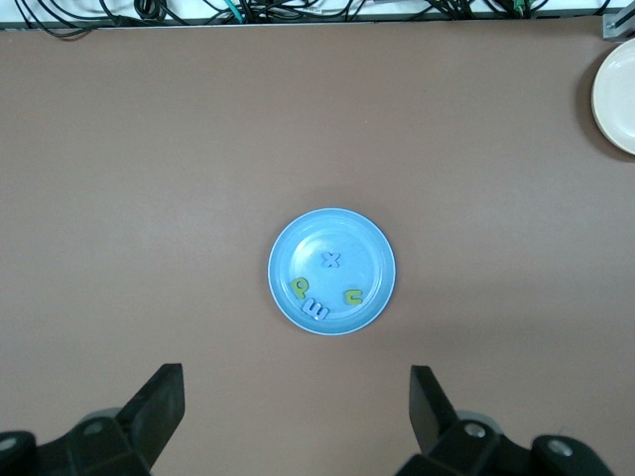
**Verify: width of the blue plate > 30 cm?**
No.

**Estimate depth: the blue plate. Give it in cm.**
About 62.4 cm from the camera.

